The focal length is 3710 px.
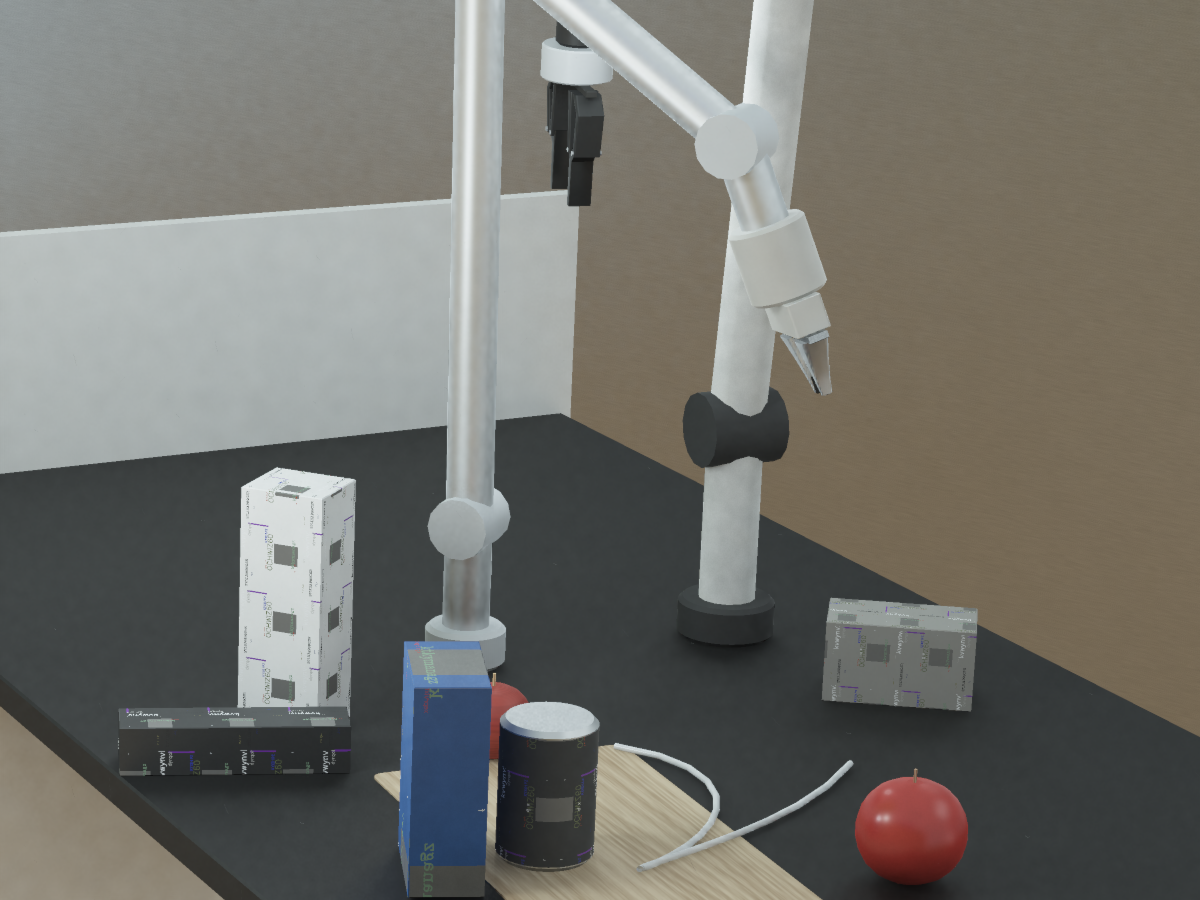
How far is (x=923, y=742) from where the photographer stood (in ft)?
10.028

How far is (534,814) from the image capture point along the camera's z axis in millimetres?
2733

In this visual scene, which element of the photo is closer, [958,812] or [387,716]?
[958,812]

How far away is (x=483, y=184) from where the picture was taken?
120.88 inches

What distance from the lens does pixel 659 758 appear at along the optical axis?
9.792 feet

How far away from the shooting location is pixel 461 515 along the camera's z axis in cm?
313.7

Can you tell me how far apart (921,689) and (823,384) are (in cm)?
29.6

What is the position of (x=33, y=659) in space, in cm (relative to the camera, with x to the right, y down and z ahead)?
(-48.3, 17.8, 316.1)

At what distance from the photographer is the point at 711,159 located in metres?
2.963

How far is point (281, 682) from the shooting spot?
2.997 m

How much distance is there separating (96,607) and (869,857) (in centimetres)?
87.2

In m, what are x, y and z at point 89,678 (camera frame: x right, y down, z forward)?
(-0.429, 0.192, 3.121)

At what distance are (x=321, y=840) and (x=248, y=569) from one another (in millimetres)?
283

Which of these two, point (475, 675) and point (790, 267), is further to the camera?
point (790, 267)

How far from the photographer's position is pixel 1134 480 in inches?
209.96

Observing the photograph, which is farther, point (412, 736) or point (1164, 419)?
point (1164, 419)

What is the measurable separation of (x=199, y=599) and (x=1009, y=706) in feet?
2.417
